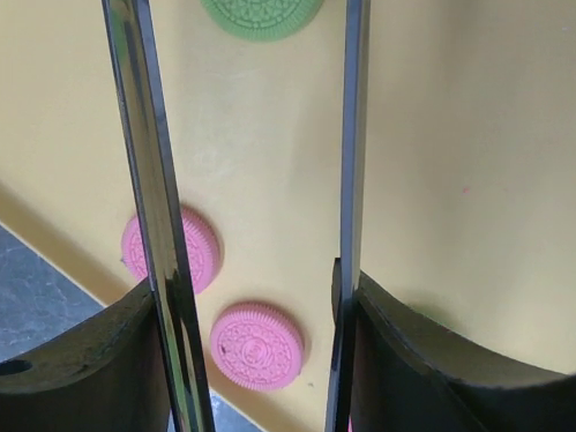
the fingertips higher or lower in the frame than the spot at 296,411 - higher
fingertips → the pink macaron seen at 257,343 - 86 mm
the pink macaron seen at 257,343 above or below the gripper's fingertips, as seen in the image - below
